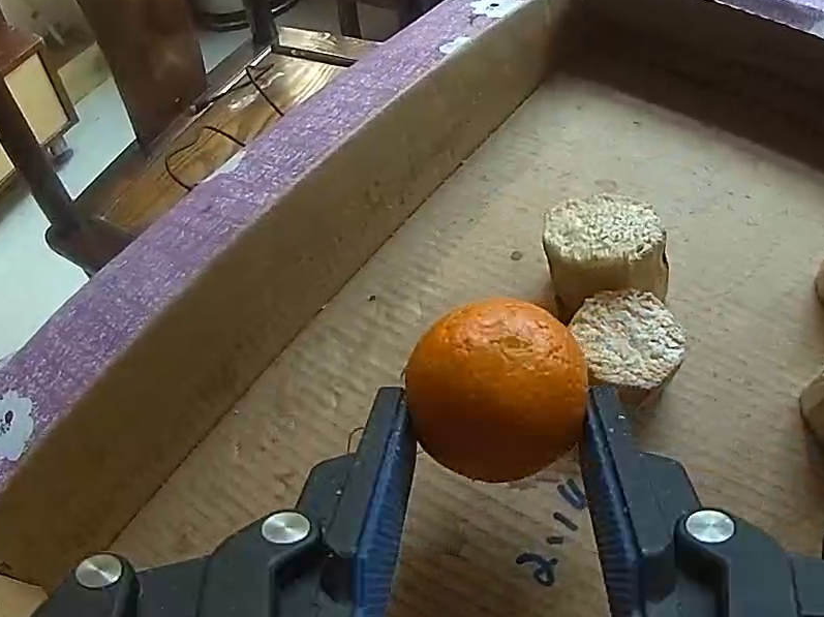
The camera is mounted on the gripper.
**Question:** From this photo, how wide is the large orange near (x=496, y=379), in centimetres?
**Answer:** 3.2 cm

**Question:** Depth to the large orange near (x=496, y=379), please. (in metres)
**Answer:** 0.105 m

